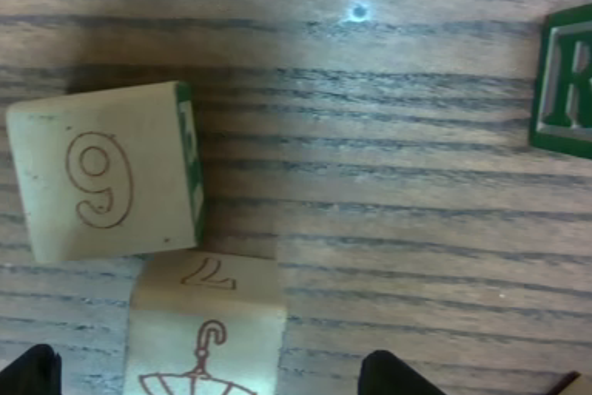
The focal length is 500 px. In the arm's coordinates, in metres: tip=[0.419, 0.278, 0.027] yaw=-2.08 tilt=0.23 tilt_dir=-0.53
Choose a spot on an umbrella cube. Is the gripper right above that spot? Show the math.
Umbrella cube: at (201, 364)
Going straight down, the gripper lands at: (222, 369)
Error right in the image ≈ -0.004 m
Error up in the image ≈ 0.000 m
Image right, in the arm's axes = (cos(yaw), sin(yaw)) = (cos(-2.08), sin(-2.08)) = (-0.487, -0.873)
Image up, in the arm's axes = (-sin(yaw), cos(yaw)) = (0.873, -0.487)
Move = error right × image right + error up × image up = -0.004 × (-0.487, -0.873) + 0.000 × (0.873, -0.487) = (0.002, 0.003) m
New position = tip + move = (0.419, 0.278) + (0.002, 0.003) = (0.421, 0.281) m
Distance to move = √(0.002² + 0.003²) = 0.004 m
Lined up (within 0.02 m)? 0.004 < 0.02, so yes
